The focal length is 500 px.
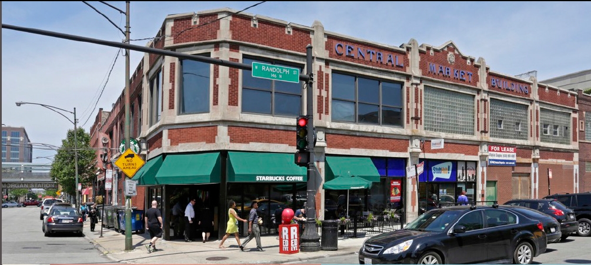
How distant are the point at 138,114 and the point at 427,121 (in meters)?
15.6

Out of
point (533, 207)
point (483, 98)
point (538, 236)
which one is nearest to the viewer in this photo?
point (538, 236)

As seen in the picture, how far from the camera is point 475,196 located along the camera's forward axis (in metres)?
27.3

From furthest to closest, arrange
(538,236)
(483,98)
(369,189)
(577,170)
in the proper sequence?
1. (577,170)
2. (483,98)
3. (369,189)
4. (538,236)

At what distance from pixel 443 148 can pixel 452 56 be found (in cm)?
513

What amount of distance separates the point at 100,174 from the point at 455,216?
137ft

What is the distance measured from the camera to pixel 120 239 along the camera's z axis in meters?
21.4

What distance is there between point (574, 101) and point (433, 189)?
16.6 meters

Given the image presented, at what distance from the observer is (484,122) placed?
27.8 m

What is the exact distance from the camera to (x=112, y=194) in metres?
38.6

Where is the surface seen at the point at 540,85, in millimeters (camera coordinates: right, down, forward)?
(15792, -3011, 32188)

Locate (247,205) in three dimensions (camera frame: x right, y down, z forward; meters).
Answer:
(-1.85, 2.85, 19.45)

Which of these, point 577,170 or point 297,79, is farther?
point 577,170

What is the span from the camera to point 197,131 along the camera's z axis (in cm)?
1919

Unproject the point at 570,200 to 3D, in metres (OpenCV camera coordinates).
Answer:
(10.78, 2.67, 19.62)

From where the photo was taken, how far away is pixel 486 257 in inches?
427

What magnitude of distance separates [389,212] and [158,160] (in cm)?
980

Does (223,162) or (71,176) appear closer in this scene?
(223,162)

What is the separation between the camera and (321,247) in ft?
51.3

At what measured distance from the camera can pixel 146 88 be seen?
2389 centimetres

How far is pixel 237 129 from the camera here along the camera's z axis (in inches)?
754

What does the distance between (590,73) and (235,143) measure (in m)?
60.0

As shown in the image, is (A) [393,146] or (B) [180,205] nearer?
(B) [180,205]
